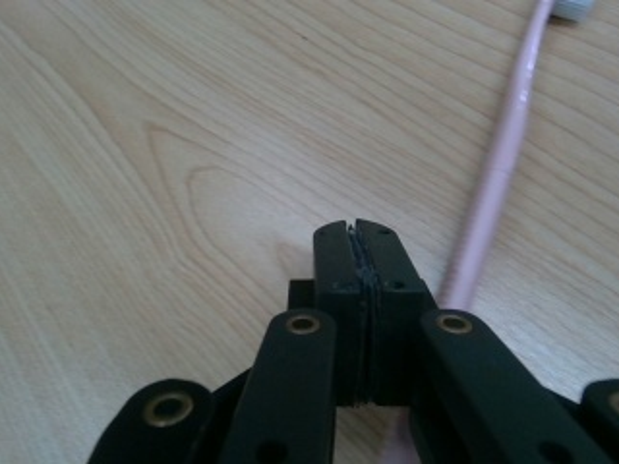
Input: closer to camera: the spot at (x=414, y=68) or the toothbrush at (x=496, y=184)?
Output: the toothbrush at (x=496, y=184)
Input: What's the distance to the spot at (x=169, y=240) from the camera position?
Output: 132 mm
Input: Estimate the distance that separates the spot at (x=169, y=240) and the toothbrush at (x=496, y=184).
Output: 100 mm
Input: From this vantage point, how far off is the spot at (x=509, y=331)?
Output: 104 mm
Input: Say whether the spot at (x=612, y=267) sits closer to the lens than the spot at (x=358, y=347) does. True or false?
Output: false
